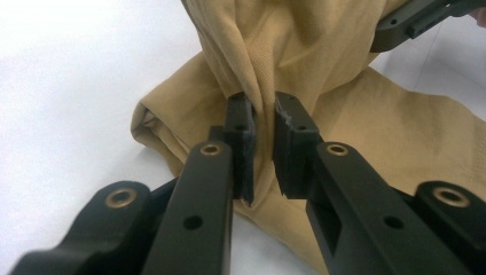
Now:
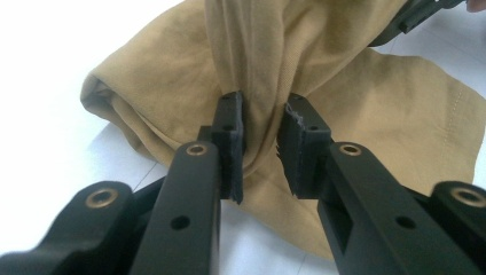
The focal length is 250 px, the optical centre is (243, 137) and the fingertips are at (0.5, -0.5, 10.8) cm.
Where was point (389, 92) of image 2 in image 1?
[417, 129]
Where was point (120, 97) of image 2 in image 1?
[163, 124]
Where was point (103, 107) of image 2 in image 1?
[150, 137]
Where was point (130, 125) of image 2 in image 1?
[175, 153]
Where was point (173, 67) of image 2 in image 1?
[210, 94]
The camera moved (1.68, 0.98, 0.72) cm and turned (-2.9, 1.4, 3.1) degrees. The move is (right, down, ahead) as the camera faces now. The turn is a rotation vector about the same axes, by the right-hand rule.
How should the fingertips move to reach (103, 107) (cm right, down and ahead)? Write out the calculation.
In image 1: (150, 137)
Lens distortion: small
With the camera's turn undone = (150, 137) rotated by (2.9, -1.4, -3.1) degrees = (143, 130)
Disparity in x = 143 − 103 = 40 px
Pixels from centre = 143 − 243 = -100 px
Depth = (focal length × move right − pixels from centre × move ahead) / disparity = (250 × 1.68 − (-100) × 0.72) / 40 = (420 − (-72)) / 40 = 492 / 40 = 12.3 cm
Right of the camera = (x − centre x) × depth / focal length = (103 − 243) × 12.3 / 250 = -6.9 cm
Down from the camera = (y − centre y) × depth / focal length = (107 − 137) × 12.3 / 250 = -1.5 cm
From the fingertips = (right, down, depth) − fingertips = (-6.9, -1.5, 12.3) − (0.5, -0.5, 10.8) = (-7.4, -1.0, 1.5) cm
Between the fingers? no
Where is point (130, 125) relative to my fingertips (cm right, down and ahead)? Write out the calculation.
In image 1: (175, 153)
Lens distortion: small
With the camera's turn undone = (175, 153) rotated by (2.9, -1.4, -3.1) degrees = (169, 144)
Disparity in x = 169 − 130 = 39 px
Pixels from centre = 169 − 243 = -74 px
Depth = (focal length × move right − pixels from centre × move ahead) / disparity = (250 × 1.68 − (-74) × 0.72) / 39 = (420 − (-53.28)) / 39 = 473.28 / 39 = 12.1 cm
Right of the camera = (x − centre x) × depth / focal length = (130 − 243) × 12.1 / 250 = -5.5 cm
Down from the camera = (y − centre y) × depth / focal length = (125 − 137) × 12.1 / 250 = -0.6 cm
From the fingertips = (right, down, depth) − fingertips = (-5.5, -0.6, 12.1) − (0.5, -0.5, 10.8) = (-6.0, -0.1, 1.3) cm
Between the fingers? no
